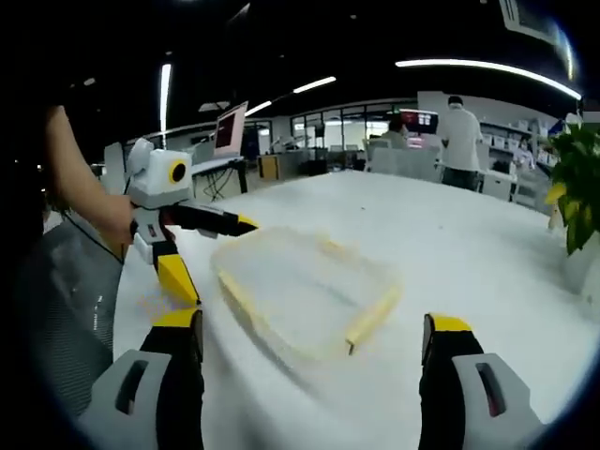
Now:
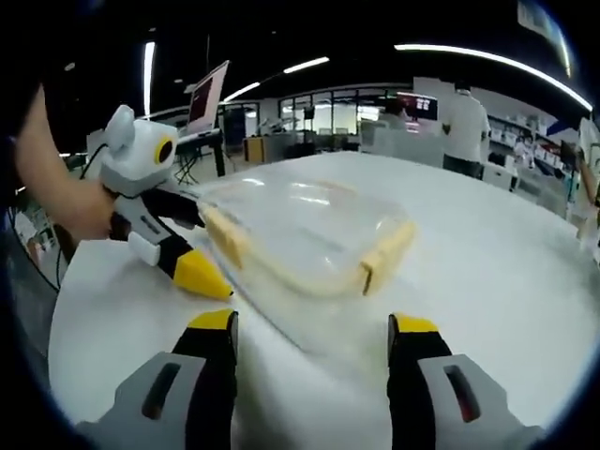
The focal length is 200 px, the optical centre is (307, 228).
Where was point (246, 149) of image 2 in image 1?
[260, 166]
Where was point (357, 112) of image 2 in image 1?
[366, 127]
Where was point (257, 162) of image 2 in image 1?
[271, 179]
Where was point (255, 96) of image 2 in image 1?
[267, 114]
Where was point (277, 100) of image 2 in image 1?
[289, 118]
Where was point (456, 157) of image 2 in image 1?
[456, 169]
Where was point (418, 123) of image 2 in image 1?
[421, 137]
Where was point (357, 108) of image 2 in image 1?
[366, 123]
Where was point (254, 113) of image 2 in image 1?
[267, 131]
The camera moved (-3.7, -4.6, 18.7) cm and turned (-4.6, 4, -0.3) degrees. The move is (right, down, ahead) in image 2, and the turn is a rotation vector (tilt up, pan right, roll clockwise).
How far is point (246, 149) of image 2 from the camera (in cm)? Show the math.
In image 1: (260, 166)
Lens distortion: too large to triangulate
Depth ≈ 470.3 cm
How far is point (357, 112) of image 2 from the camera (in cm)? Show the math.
In image 1: (366, 127)
Lens distortion: too large to triangulate
Depth ≈ 457.8 cm
